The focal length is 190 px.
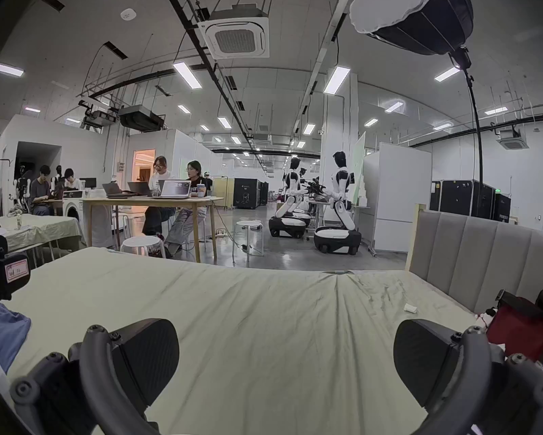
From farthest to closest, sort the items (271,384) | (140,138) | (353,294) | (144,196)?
1. (140,138)
2. (144,196)
3. (353,294)
4. (271,384)

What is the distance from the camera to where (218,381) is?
0.280 m

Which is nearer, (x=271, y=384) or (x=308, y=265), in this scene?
(x=271, y=384)

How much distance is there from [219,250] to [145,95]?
735.6cm

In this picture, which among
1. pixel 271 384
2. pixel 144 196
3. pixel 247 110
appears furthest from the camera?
pixel 247 110

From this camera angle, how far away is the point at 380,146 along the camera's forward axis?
251.1 centimetres

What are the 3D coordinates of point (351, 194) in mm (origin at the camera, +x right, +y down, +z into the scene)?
(1415, -419, 3209)

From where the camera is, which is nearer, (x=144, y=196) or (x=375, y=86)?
(x=144, y=196)

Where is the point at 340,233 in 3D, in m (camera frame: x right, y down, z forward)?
(0.989, 0.224, 2.673)

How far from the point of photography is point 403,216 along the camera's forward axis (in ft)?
8.380

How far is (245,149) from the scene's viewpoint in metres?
8.051

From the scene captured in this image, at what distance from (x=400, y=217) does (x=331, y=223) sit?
1.454 meters

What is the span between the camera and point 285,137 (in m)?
8.167

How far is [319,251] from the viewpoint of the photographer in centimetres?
283.6

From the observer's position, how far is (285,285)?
72.7 centimetres

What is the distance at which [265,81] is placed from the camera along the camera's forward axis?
5.776 m

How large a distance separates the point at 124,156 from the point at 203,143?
3.531 m

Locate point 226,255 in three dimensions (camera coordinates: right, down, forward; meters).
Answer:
(-0.596, 0.503, 2.489)

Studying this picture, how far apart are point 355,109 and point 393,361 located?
6462 millimetres

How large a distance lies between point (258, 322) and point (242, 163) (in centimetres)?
809.9

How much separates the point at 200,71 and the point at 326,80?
13.505 feet

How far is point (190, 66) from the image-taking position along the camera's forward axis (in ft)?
10.016

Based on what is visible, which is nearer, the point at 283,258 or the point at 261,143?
the point at 283,258
